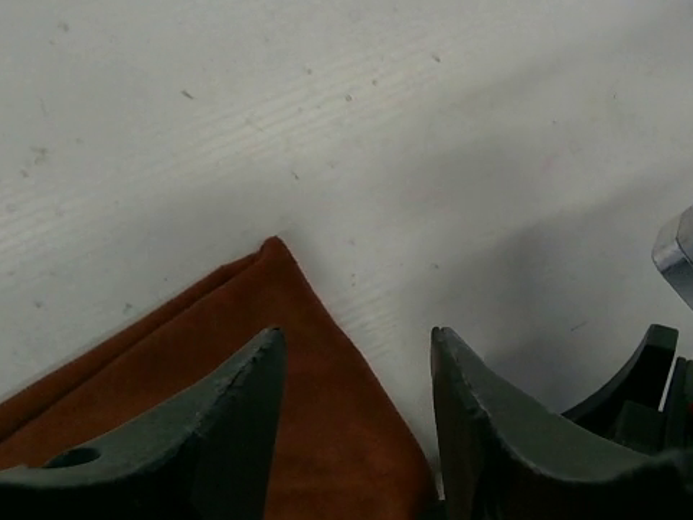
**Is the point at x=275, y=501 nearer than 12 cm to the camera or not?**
no

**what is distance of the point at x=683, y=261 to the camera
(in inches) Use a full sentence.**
The range from the camera to the point at x=683, y=261 is 5.9 in.

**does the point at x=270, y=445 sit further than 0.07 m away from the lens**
yes

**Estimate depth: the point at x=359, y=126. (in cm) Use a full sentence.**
Relative to the camera, the point at x=359, y=126 sits at a depth of 24.2 cm.

